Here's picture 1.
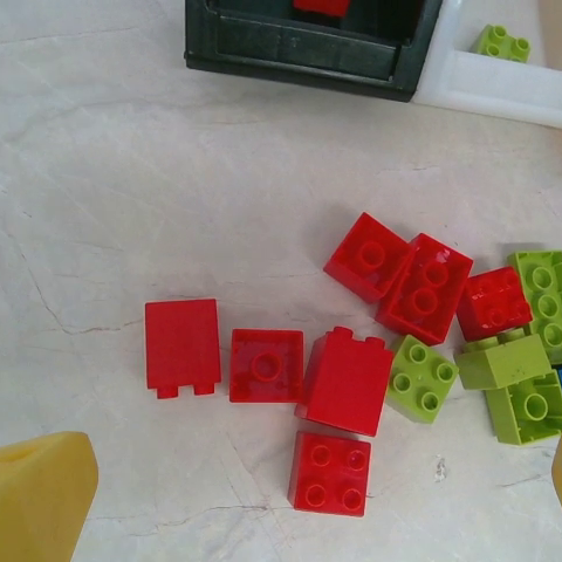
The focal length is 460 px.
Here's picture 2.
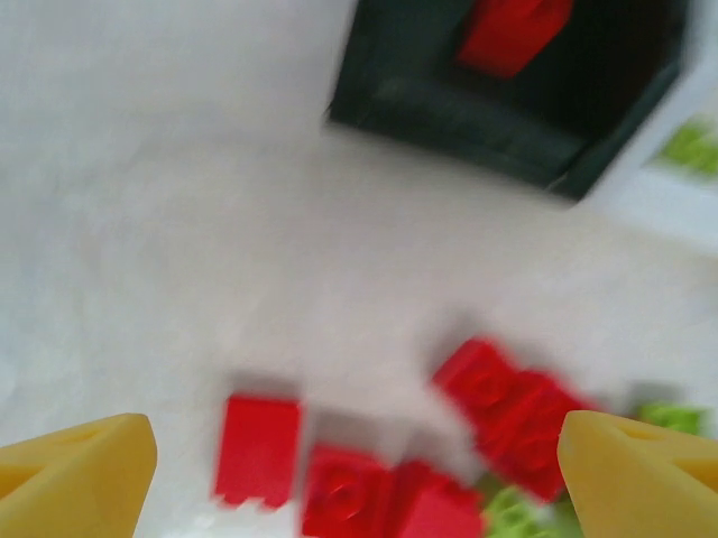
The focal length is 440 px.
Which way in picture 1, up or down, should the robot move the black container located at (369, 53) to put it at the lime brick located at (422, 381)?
down
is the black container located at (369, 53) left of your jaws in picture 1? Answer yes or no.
no
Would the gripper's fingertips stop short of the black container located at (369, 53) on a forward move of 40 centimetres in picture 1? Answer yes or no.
no
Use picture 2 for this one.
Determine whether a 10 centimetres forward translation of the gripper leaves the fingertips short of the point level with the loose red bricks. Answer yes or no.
no
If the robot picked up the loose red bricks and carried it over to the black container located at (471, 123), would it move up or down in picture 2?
up
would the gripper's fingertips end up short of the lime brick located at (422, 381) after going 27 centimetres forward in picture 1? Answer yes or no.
no
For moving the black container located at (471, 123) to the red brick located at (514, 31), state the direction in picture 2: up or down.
up
